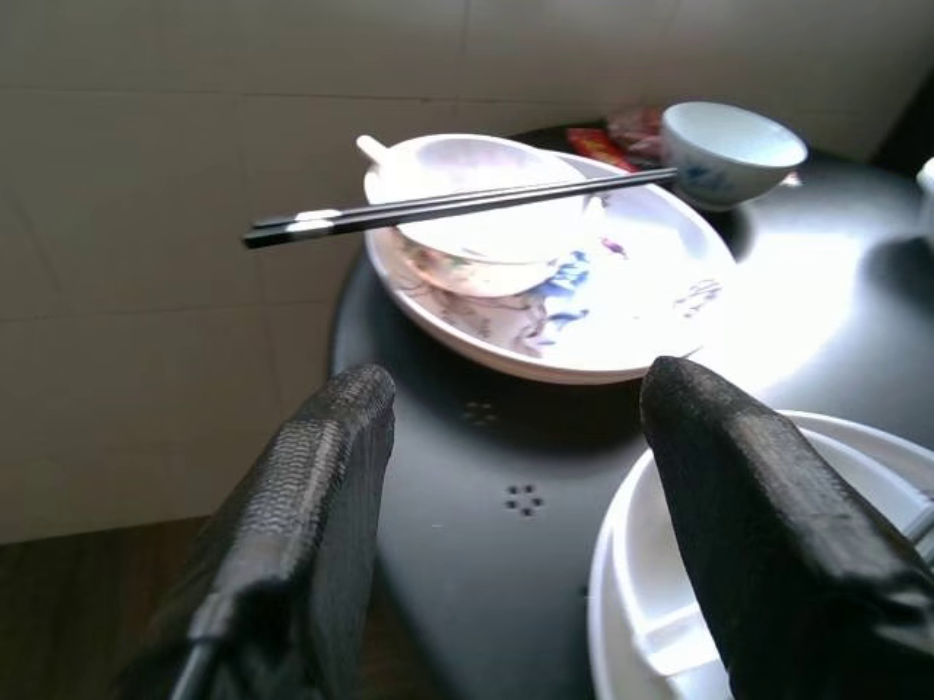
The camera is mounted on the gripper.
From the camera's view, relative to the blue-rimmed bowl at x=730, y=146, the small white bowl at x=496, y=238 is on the left.
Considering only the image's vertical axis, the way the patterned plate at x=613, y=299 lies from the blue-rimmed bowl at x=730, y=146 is down.
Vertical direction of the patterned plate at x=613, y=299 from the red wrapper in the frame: down
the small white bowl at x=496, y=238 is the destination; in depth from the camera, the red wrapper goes closer
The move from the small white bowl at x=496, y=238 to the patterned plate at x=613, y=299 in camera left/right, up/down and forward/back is 0.070 meters right, 0.030 meters down and 0.034 meters forward.
